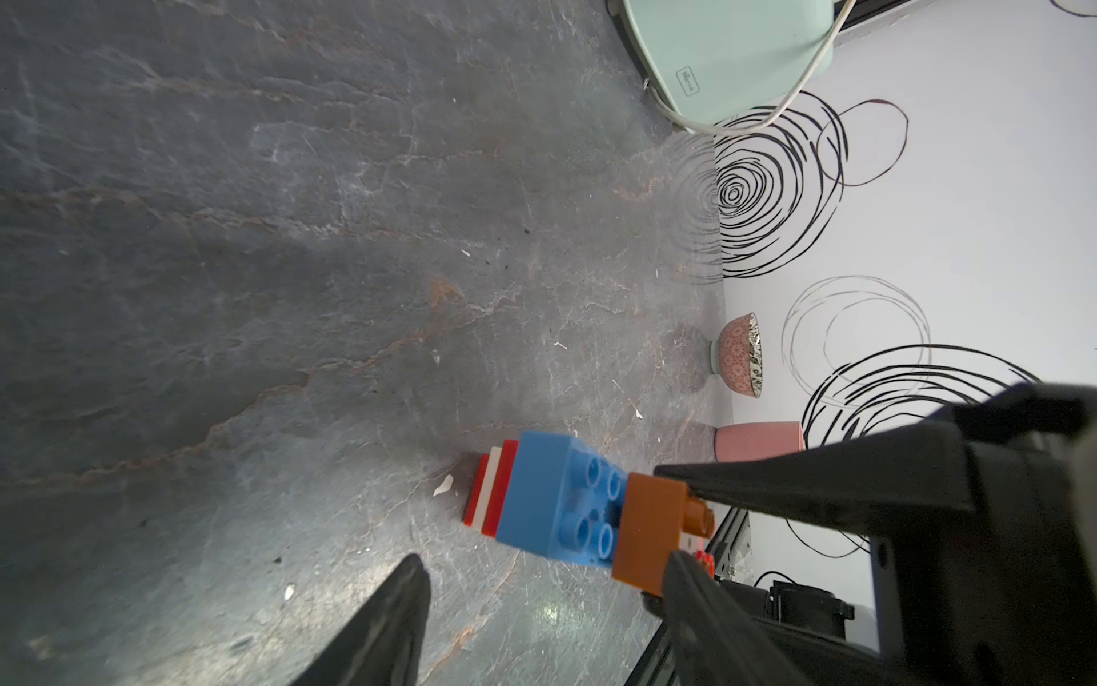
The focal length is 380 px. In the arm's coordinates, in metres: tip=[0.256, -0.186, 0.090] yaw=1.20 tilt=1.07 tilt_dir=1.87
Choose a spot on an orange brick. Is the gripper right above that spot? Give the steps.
Orange brick: at (650, 529)
Going straight down, the gripper lands at: (362, 507)
Gap right in the image ≈ 0.041 m
Gap up in the image ≈ 0.000 m
Image right, in the arm's axes = (cos(yaw), sin(yaw)) = (cos(1.20), sin(1.20)) = (0.362, 0.932)
Image up, in the arm's axes = (-sin(yaw), cos(yaw)) = (-0.932, 0.362)
Move = gap right × image right + gap up × image up = 0.041 × (0.362, 0.932) + 0.000 × (-0.932, 0.362) = (0.015, 0.038) m
Goal = tip + move = (0.256, -0.186) + (0.015, 0.038) = (0.271, -0.148) m
Distance to move = √(0.015² + 0.038²) = 0.041 m
Lined up (within 0.02 m)? 0.041 ≥ 0.02, so no
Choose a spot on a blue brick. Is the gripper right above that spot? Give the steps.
Blue brick: at (559, 505)
Going straight down, the gripper lands at: (362, 507)
Gap right in the image ≈ 0.014 m
Gap up in the image ≈ 0.010 m
Image right, in the arm's axes = (cos(yaw), sin(yaw)) = (cos(1.20), sin(1.20)) = (0.362, 0.932)
Image up, in the arm's axes = (-sin(yaw), cos(yaw)) = (-0.932, 0.362)
Move = gap right × image right + gap up × image up = 0.014 × (0.362, 0.932) + 0.010 × (-0.932, 0.362) = (-0.004, 0.017) m
Goal = tip + move = (0.256, -0.186) + (-0.004, 0.017) = (0.252, -0.169) m
Distance to move = √((-0.004)² + 0.017²) = 0.017 m
Lined up (within 0.02 m)? 0.017 < 0.02, so yes
